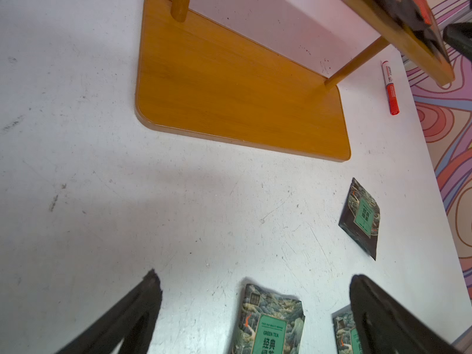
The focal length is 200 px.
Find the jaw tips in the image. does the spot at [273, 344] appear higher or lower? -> lower
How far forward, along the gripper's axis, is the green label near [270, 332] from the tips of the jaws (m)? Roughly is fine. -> around 0.04 m
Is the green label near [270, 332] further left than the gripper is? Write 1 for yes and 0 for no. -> 0
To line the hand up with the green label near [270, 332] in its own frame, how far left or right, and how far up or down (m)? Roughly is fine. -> right 0.01 m; down 0.11 m
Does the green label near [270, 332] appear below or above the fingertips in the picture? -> below
